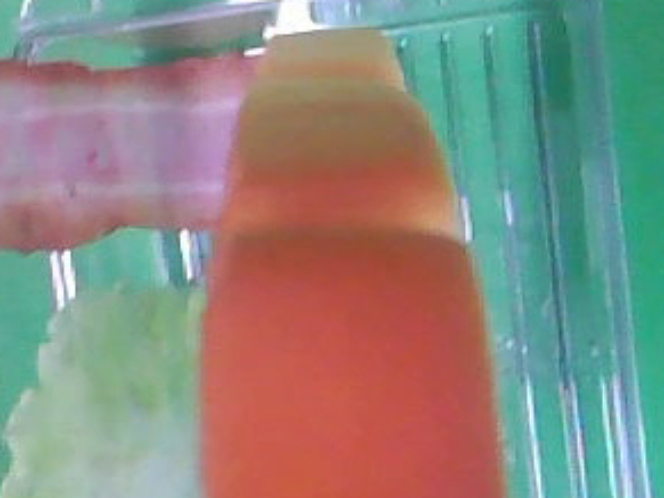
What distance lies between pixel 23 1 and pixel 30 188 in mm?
89

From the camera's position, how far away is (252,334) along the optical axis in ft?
0.23

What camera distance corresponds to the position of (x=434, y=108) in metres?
0.30

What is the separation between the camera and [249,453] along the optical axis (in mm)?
68

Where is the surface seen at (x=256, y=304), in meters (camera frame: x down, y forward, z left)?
(0.003, 0.071, 0.005)

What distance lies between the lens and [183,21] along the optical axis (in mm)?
317

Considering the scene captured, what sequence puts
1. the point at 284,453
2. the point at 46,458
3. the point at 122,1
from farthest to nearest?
the point at 122,1 > the point at 46,458 > the point at 284,453

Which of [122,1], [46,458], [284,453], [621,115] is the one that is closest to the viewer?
[284,453]

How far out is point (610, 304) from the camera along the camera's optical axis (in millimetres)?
295

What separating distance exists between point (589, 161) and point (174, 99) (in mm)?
109

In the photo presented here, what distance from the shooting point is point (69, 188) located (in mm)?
273

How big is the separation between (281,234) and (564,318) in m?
0.23

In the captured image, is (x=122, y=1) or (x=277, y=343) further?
(x=122, y=1)

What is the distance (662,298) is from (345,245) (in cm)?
23.3

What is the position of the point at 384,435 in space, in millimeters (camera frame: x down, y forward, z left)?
(11, 67, -3)

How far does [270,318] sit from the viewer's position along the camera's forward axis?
7.0cm

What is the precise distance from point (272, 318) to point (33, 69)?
0.21 metres

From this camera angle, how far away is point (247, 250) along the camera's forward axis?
7.5cm

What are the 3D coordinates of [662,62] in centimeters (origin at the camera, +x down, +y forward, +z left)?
(-4.6, 28.6, -8.2)

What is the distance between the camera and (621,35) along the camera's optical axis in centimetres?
28.8

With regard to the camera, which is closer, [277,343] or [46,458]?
[277,343]

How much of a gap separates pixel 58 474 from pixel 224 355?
0.669 feet
